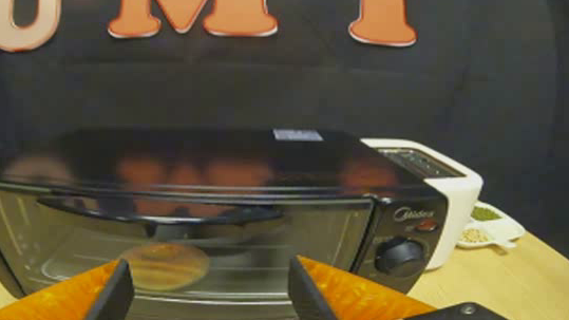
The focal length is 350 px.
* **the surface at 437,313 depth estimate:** 3.5 in
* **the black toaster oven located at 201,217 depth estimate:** 7.2 in
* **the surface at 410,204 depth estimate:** 8.5 in
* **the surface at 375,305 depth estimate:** 4.3 in
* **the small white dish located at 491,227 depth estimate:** 20.4 in
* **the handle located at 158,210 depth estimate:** 7.2 in
